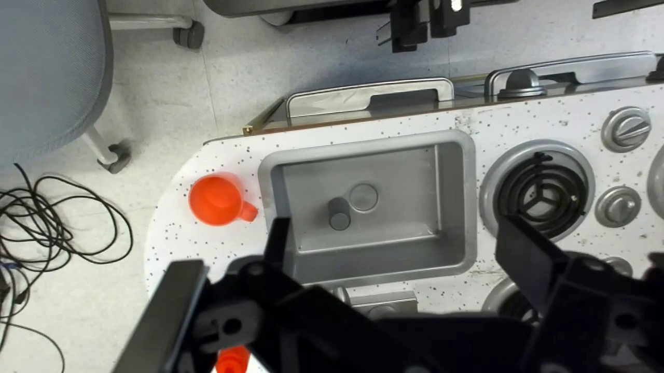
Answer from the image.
Given the sink at (469, 207) and point (113, 311), return the one farther from the camera. Reply in plain English.
Measured from the camera, the farther of the sink at (469, 207) and point (113, 311) is point (113, 311).
Point (71, 187) is less than 0.6 m from camera, true?
no
In this picture, how far from the camera is point (107, 146), in meters? Reply in plain English.
Along the camera's viewing axis, point (107, 146) is 0.953 m out.
Estimate how far from the lens the red cup at (213, 199) is. (in meters) Reply in plain English.
Judging by eye, the red cup at (213, 199) is 0.450 m from the camera.
Between the red cup at (213, 199) and the small dark grey cylinder at (341, 213), how far is it, in meters? Reply in plain English.
The direct distance between the small dark grey cylinder at (341, 213) and the red cup at (213, 199) works out to 0.162 m.
